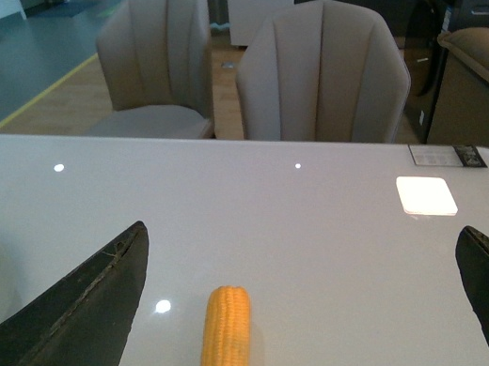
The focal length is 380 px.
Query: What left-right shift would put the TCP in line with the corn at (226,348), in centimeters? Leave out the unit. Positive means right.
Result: -5.3
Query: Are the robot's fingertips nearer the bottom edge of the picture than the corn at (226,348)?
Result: no
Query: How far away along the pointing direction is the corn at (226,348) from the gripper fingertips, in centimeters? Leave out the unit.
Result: 14.7
